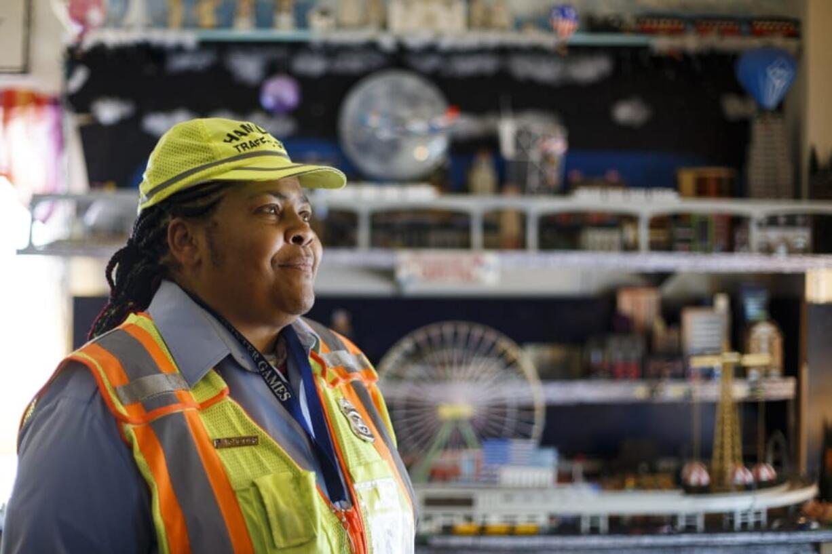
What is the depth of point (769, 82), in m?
4.340
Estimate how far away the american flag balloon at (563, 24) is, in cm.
435.5
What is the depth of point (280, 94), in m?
4.461
